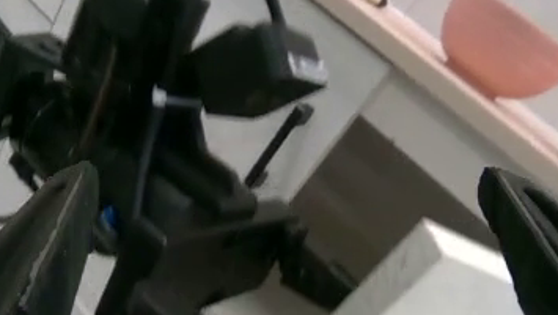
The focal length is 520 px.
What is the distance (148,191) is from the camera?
7.54 inches

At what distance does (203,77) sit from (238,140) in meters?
0.335

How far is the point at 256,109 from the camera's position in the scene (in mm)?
186

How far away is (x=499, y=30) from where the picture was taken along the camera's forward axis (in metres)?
0.478

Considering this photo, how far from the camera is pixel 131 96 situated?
19.8cm

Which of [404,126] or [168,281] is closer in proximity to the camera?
[168,281]

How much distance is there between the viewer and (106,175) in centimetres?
19.6

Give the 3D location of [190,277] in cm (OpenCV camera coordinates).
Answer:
(-3.4, 4.6, 19.1)

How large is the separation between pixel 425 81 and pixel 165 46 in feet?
0.923

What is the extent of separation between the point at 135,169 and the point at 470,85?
1.265ft

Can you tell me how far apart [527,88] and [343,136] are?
6.92 inches

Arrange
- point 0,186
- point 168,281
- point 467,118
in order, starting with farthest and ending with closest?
1. point 0,186
2. point 467,118
3. point 168,281

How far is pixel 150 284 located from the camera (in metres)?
0.167

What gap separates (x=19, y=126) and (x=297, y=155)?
0.294 meters

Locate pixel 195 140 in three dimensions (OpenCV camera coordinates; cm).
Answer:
(-3.4, -0.6, 20.5)

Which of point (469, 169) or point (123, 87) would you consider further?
point (469, 169)

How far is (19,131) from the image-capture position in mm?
232

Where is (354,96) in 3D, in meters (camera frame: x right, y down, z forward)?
(0.066, -0.053, 0.462)

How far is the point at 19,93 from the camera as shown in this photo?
22.6 centimetres

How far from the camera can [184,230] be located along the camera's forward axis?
180mm

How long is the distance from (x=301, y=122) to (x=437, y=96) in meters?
0.124

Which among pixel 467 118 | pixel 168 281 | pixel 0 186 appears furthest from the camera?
pixel 0 186

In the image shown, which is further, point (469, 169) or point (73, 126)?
point (469, 169)
